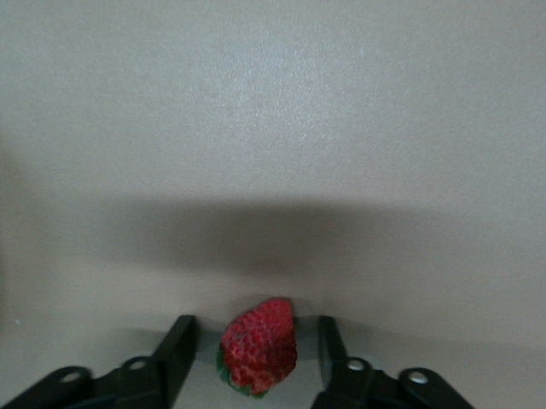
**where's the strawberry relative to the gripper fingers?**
It's between the two black fingers.

**Estimate how far from the lens the point at (427, 25) is. No need to be exact.**
0.13 m

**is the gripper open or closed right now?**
open

**0.2 m: is the strawberry at (260, 356) farther than that from the camera?**
Nope

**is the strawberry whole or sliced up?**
It looks whole.

**Are the camera and the point at (392, 199) more than 0.1 m apart?**
Yep

**Estimate the distance that separates the point at (309, 236) and the strawberry at (260, 356). No need to be exact.**
0.05 m

